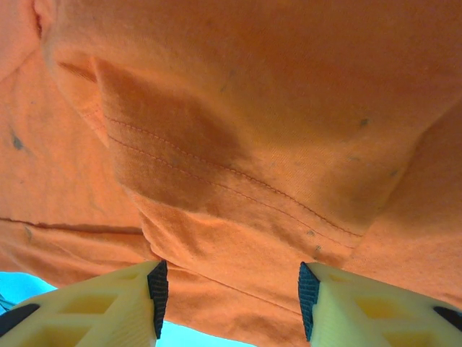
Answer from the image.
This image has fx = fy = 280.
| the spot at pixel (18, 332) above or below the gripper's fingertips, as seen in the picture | Below |
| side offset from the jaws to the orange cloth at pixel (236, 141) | 0.1 centimeters right |
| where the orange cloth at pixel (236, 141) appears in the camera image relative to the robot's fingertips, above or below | Above |
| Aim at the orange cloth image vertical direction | Up |
